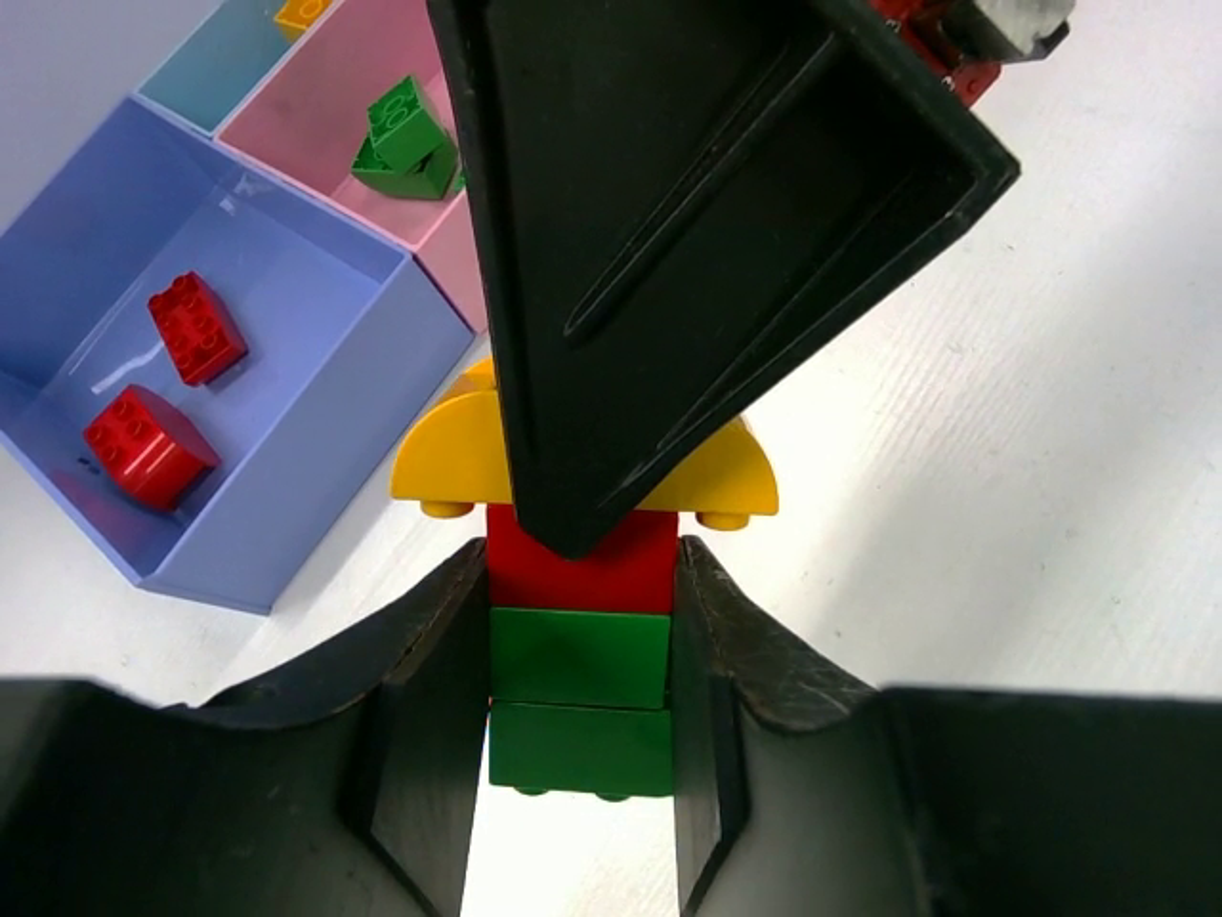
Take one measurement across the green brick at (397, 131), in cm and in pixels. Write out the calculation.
True size ~ 3.1 cm
Edge pixels: (372, 146), (428, 113)
Apparent size = sqrt((428 - 372)**2 + (146 - 113)**2) = 65 px
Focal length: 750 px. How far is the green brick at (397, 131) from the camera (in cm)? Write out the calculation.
Depth = focal length * true size / apparent size = 750 * 3.1 / 65 = 35.8 cm
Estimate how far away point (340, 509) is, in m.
0.349
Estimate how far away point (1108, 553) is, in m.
0.267
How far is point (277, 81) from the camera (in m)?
0.366
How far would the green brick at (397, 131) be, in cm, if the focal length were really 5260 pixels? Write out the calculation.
Depth = focal length * true size / apparent size = 5260 * 3.1 / 65 = 250.9 cm
